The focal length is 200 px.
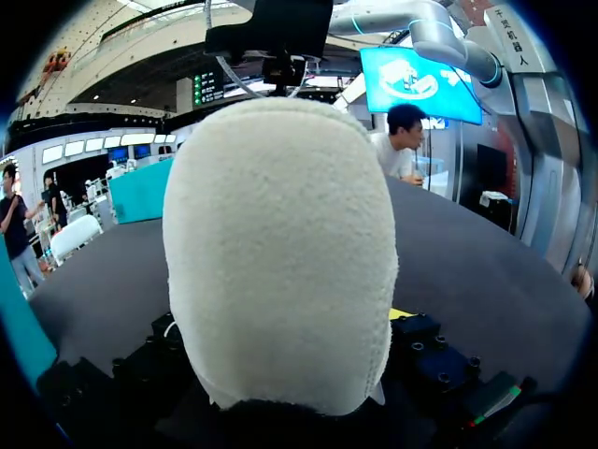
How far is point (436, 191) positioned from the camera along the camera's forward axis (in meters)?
1.568

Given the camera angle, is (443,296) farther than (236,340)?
Yes

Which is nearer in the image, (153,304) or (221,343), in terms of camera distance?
(221,343)

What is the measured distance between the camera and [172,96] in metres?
4.865

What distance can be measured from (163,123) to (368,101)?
22.691ft

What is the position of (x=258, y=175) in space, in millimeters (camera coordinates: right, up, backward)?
(-8, 11, -40)

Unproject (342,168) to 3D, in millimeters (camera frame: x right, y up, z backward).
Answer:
(10, 13, -42)

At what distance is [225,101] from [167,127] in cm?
227.7

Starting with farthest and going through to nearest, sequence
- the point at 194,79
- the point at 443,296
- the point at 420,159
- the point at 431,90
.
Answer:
the point at 194,79
the point at 420,159
the point at 431,90
the point at 443,296

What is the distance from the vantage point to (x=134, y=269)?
19.9 centimetres

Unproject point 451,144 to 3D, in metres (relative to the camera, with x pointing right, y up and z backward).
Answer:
(1.419, 0.776, -1.280)

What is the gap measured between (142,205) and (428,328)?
1.911 feet

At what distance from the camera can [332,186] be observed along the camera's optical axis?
0.041m

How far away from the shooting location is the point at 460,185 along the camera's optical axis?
50.95 inches

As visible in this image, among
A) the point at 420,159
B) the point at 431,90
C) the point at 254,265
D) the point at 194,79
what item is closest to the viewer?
the point at 254,265

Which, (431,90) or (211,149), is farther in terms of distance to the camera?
(431,90)

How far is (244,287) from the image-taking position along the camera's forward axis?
0.039 meters

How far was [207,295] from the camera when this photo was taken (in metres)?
0.040

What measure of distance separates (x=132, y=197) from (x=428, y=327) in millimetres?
610

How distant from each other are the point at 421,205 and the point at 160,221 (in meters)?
0.599

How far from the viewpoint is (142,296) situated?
0.153 meters

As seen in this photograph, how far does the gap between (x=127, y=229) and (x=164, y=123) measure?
7307mm

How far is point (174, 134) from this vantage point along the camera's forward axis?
545.6 centimetres
